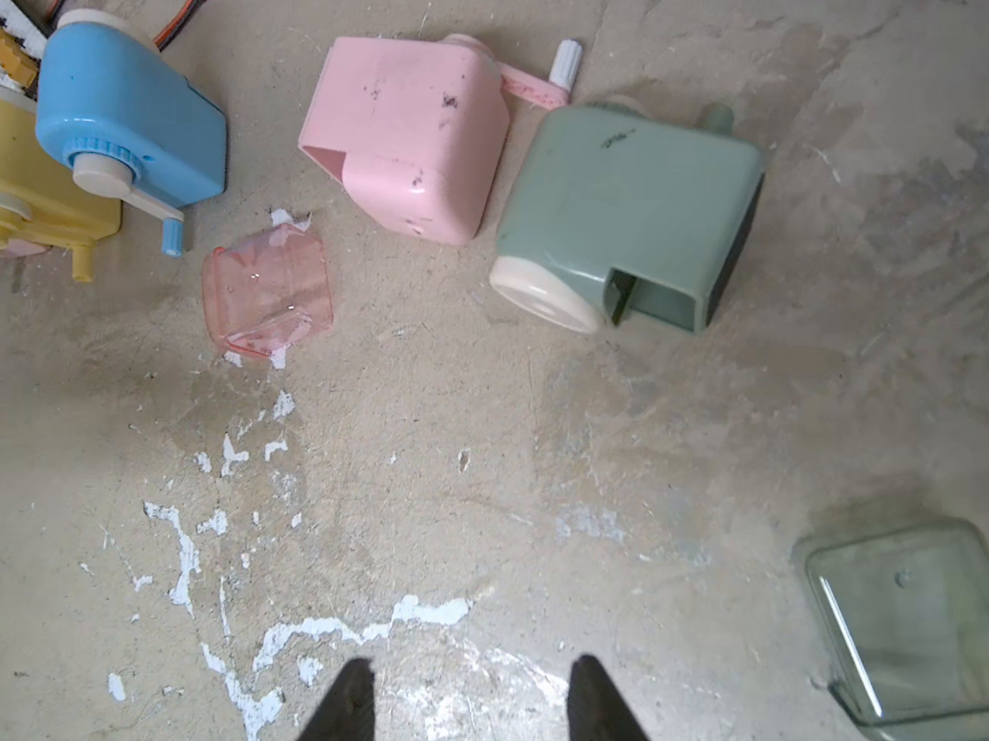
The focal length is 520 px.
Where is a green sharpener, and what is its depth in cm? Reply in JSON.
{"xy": [626, 214], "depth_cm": 17.3}
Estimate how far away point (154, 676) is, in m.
0.301
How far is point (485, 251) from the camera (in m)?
0.256
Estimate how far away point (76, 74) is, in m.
0.257
